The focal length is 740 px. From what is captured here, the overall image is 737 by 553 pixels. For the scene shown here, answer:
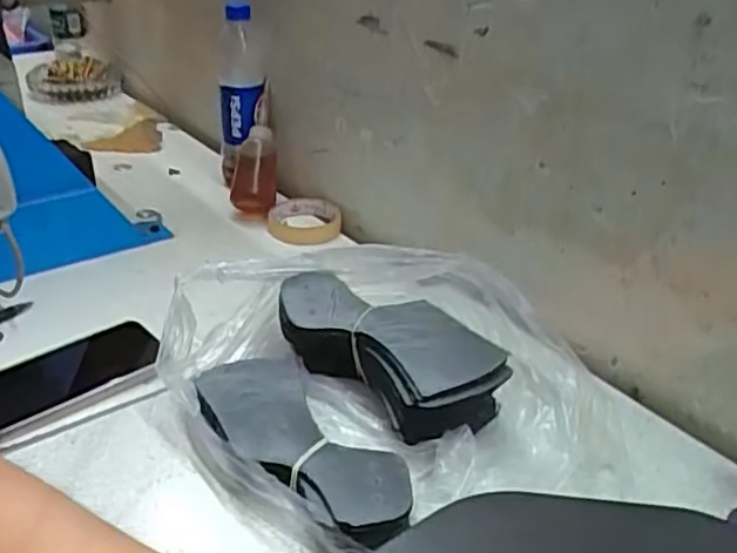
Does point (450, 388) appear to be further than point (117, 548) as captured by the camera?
Yes

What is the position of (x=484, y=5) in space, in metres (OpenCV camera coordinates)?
(0.100, -0.235, 0.645)

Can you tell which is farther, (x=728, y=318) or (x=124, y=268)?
(x=124, y=268)

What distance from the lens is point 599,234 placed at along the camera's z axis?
625 mm

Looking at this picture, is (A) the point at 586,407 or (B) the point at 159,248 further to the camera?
(B) the point at 159,248

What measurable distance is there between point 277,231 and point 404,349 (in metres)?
0.373

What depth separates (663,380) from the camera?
61.0 centimetres

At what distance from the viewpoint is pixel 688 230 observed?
552 mm

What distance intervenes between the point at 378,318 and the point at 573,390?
16.2cm

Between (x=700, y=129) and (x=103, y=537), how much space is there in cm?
48.1

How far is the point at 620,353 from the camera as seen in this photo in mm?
634

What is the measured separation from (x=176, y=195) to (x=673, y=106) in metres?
0.657

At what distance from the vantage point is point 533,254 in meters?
0.676

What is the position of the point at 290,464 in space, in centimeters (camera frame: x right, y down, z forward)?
(-5.3, 12.8, 50.1)

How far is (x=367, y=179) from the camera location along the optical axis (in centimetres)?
88.0

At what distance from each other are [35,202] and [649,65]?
23.31 inches

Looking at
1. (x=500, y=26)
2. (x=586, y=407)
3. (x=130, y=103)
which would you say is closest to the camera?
(x=586, y=407)

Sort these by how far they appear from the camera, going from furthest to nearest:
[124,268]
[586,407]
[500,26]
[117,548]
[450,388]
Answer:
[124,268] > [500,26] > [586,407] > [450,388] > [117,548]

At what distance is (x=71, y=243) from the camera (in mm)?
811

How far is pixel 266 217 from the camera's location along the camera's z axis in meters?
0.918

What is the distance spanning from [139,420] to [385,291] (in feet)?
0.800

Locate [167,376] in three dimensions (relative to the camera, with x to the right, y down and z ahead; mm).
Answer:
(-158, 78, 574)

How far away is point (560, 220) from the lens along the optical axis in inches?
25.21
